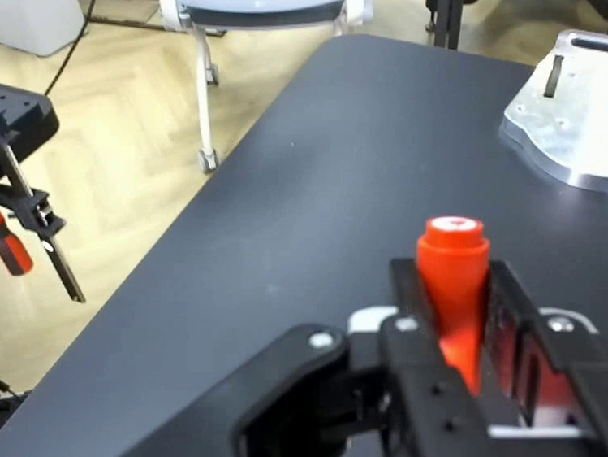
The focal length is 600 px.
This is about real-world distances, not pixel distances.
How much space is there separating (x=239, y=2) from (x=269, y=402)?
1.45 meters

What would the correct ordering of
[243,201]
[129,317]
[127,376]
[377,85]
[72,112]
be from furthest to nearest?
[72,112] > [377,85] > [243,201] > [129,317] > [127,376]

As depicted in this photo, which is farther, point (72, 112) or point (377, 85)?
point (72, 112)

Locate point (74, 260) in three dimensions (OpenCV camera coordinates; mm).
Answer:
(-578, 81, 1550)

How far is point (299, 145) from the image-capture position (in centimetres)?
62.4

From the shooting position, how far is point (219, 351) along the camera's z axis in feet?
1.48

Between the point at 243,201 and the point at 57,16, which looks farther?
the point at 57,16

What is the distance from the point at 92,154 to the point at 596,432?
190.2cm

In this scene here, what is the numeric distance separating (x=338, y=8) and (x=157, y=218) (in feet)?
2.37

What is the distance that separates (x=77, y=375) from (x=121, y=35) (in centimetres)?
217.3

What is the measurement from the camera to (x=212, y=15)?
4.820ft

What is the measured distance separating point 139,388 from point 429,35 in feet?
7.24

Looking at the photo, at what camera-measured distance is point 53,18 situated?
2238 millimetres

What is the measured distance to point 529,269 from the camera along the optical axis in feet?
1.61

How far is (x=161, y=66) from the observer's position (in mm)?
2199

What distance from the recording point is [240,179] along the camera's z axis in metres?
0.59

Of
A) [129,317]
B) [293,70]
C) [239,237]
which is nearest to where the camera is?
[129,317]

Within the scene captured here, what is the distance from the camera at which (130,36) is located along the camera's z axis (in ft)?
7.77

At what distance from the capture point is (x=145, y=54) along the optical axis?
2.26 metres

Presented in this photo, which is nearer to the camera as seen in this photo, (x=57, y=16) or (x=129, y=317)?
(x=129, y=317)

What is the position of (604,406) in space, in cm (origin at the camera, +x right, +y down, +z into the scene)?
(4.7, 2.8, 9.1)

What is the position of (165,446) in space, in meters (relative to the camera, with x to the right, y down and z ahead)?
(-0.021, 0.033, 0.091)

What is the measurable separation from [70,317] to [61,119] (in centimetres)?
82.6
